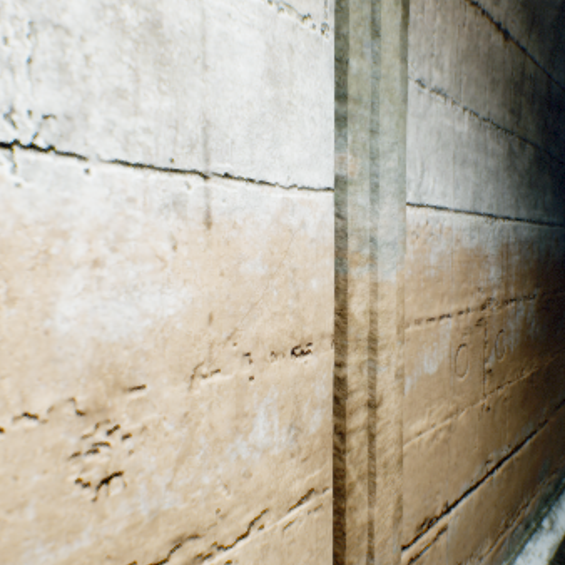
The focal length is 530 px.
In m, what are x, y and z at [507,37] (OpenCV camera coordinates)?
(0.84, -0.91, 1.90)

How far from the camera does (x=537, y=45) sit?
2.13m

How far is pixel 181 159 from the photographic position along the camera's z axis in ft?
2.88

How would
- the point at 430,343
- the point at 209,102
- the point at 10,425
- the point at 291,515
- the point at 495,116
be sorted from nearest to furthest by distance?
the point at 10,425
the point at 209,102
the point at 291,515
the point at 430,343
the point at 495,116

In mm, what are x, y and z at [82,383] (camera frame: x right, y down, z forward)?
(-271, 140, 775)

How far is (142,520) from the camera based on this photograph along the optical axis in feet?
2.81

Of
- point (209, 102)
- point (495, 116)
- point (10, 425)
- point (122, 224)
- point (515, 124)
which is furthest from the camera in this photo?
point (515, 124)

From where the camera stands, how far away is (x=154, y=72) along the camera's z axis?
837 mm

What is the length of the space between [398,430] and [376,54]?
0.92 m

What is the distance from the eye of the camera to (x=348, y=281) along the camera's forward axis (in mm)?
1173

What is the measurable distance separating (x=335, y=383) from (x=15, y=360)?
0.69 metres

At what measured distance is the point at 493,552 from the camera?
2.06 metres

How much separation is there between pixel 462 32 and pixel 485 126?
13.4 inches

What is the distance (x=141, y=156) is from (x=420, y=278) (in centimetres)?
93

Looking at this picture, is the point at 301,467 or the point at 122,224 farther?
the point at 301,467

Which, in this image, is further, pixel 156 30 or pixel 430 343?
pixel 430 343

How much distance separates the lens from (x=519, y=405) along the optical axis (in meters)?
2.23

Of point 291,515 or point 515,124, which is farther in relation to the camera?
point 515,124

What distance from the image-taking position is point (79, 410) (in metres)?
0.77

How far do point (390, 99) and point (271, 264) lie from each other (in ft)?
1.67

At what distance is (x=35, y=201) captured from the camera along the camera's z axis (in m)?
0.72

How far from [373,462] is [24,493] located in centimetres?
77

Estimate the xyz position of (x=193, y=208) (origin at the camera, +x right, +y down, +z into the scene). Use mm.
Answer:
(-142, -123, 900)
